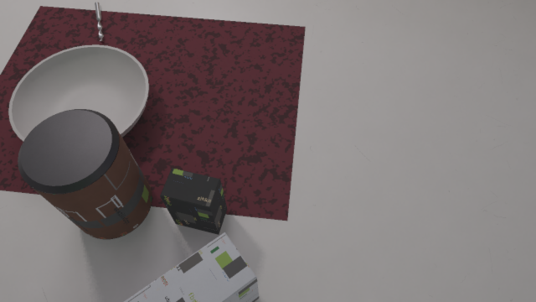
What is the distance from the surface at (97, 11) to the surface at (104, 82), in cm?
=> 12cm.
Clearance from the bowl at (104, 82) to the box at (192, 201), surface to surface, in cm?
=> 8cm.
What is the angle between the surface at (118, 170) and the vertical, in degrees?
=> 0°.
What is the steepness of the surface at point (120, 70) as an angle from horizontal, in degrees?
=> 45°.
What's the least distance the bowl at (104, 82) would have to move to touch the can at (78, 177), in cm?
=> 1cm.
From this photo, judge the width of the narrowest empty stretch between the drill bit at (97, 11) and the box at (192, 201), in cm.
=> 24cm.
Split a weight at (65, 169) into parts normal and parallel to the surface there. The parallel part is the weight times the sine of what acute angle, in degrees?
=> 0°.
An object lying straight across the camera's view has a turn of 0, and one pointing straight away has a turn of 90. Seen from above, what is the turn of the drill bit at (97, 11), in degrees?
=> 73°.
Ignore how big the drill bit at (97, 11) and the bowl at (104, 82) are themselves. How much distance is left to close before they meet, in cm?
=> 4cm.
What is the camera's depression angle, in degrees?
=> 60°.
